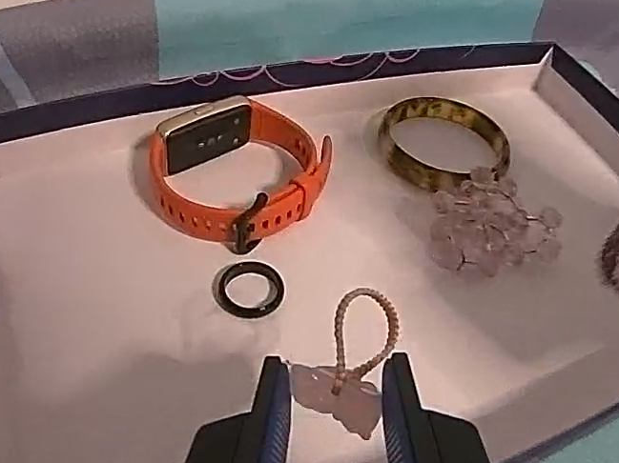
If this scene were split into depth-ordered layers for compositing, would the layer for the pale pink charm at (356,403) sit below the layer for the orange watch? No.
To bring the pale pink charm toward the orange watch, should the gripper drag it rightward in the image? No.
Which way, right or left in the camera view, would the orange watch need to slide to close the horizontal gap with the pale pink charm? Right.
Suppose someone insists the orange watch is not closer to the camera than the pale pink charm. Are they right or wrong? Right.
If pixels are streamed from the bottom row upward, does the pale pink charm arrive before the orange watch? Yes.
